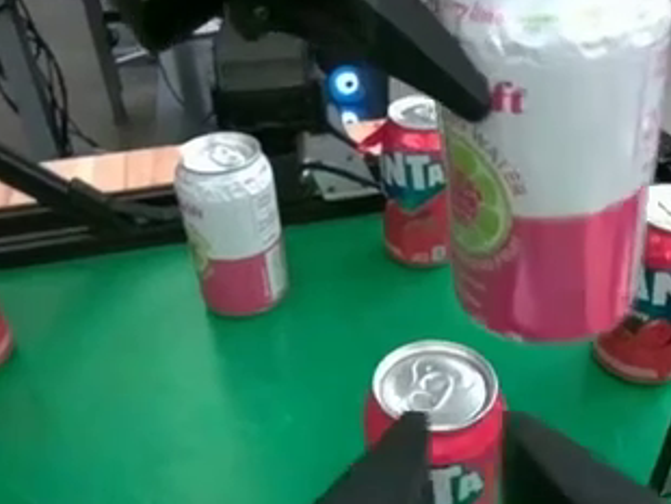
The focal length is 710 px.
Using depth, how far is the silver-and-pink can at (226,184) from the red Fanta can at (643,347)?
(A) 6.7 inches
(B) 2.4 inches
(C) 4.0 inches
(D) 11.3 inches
D
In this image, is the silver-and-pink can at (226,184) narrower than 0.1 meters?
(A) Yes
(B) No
A
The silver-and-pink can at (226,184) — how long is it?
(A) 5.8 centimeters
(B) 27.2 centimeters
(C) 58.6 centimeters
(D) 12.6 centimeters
D
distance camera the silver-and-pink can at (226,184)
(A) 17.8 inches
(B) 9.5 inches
A
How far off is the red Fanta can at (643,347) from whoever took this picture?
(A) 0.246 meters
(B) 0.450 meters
B
